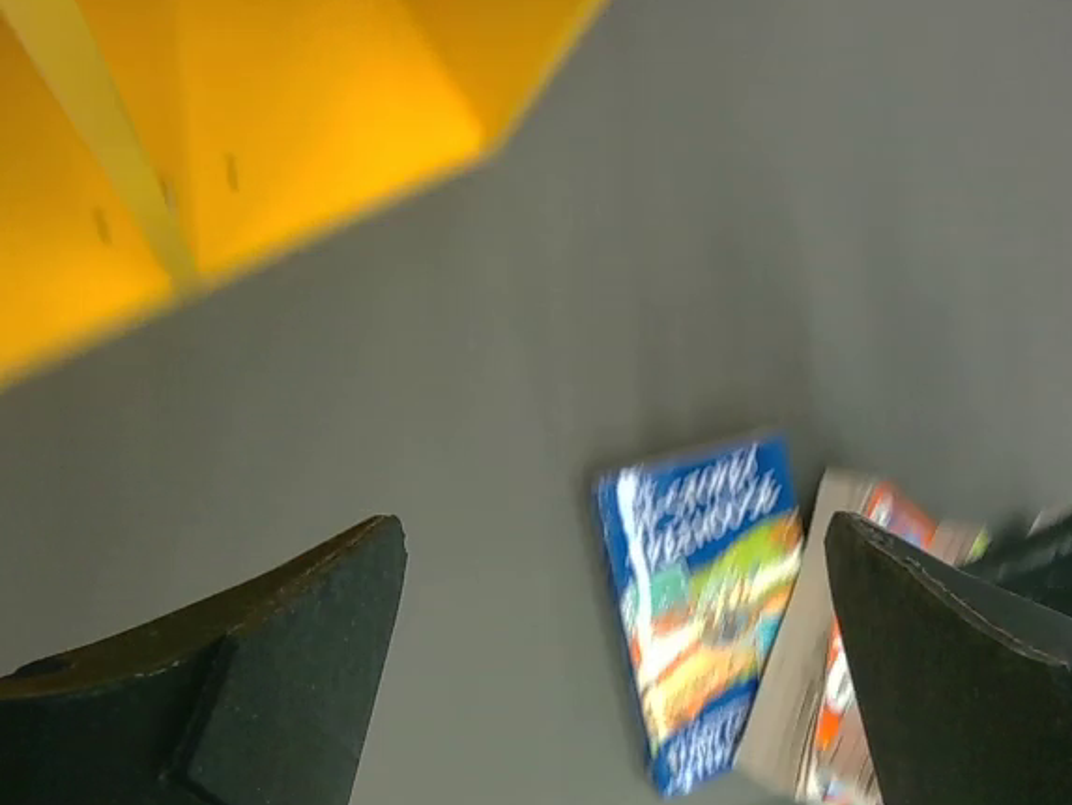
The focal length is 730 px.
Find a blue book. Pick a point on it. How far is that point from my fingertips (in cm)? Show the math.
Where the fingertips would meet: at (612, 531), depth ≈ 14.9 cm
Blue book: at (700, 525), depth ≈ 45.4 cm
Forward = object depth - fingertip depth = 45.4 - 14.9 = 30.5 cm
Right of the fingertips ≈ 5.6 cm
Down from the fingertips ≈ 3.5 cm
Total distance = √(forward² + right² + down²) = √(30.5² + 5.6² + 3.5²) = 31.2 cm
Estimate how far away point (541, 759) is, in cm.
43.3
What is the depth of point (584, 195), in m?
0.46
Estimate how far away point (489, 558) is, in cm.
42.5
